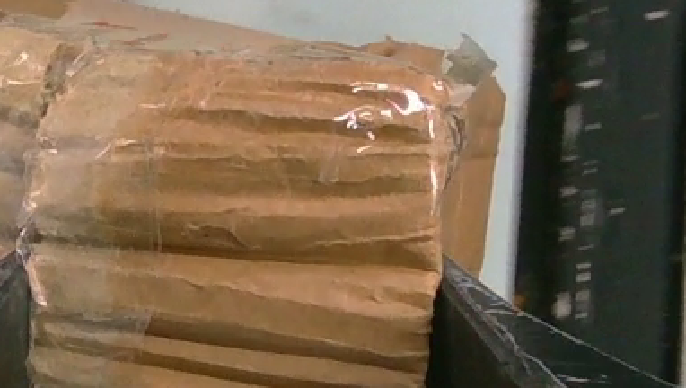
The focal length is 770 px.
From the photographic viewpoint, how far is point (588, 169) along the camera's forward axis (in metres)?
0.342

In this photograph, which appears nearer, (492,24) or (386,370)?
(386,370)

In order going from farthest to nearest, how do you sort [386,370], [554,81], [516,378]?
1. [554,81]
2. [386,370]
3. [516,378]

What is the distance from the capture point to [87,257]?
132mm

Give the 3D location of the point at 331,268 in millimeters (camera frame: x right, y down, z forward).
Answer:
(-2, 12, 127)

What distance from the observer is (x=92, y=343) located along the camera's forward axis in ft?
0.432

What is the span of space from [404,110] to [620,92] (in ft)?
0.795

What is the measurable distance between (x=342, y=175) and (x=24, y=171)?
59 mm

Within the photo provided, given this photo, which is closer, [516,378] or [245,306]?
[516,378]

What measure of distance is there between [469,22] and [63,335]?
0.896 feet

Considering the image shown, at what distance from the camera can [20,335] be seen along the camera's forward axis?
0.324 ft

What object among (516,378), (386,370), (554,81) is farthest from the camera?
(554,81)

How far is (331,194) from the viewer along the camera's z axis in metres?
0.125

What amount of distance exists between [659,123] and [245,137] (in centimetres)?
25.9

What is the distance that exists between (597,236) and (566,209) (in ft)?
0.054

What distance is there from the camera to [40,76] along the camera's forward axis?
0.451 feet

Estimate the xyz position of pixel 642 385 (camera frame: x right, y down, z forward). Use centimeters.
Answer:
(3.2, 2.1, 8.8)

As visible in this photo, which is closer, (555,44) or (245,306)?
(245,306)

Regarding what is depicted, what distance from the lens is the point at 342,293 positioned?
12.5 cm

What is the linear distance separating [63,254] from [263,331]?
39 millimetres

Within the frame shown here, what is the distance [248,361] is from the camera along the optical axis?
12.8cm

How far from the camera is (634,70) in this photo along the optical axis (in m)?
0.342

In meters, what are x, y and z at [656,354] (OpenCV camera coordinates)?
(0.126, 0.065, 0.334)
